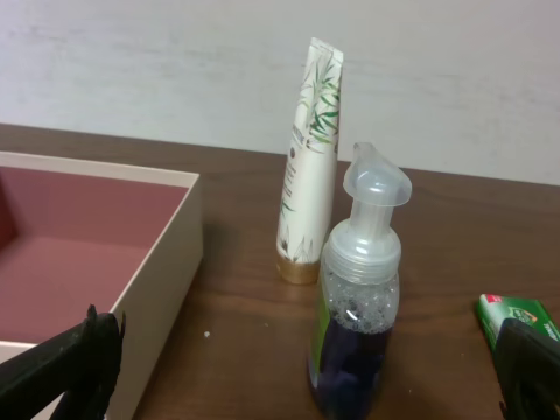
<question>Depth of the point at 546,305 from the viewer? Reply in plain English.</question>
<answer>Around 35.4 centimeters.</answer>
<question>Find the distance between the point at 546,305 and the point at 133,342. Reply in plain English.</question>
<answer>Around 37.1 centimeters.</answer>
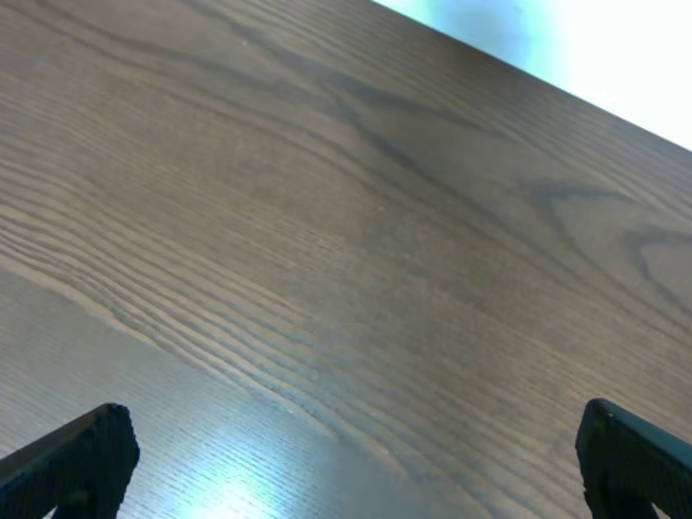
<question>Depth of the point at 329,111 from the viewer? Reply in plain English.</question>
<answer>Around 41.2 centimeters.</answer>
<question>Find the distance between the point at 329,111 and the point at 225,137. Reply in plain English.</question>
<answer>Around 9.3 centimeters.</answer>
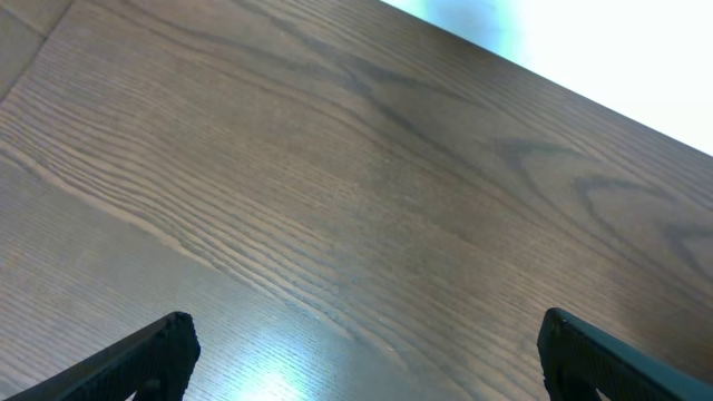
<question>Depth of the point at 619,244 from the viewer? Reply in plain English.</question>
<answer>Around 39.1 centimeters.</answer>
<question>Find the distance between the point at 429,321 and the point at 143,91. Reply in plain English.</question>
<answer>Around 40.3 centimeters.</answer>
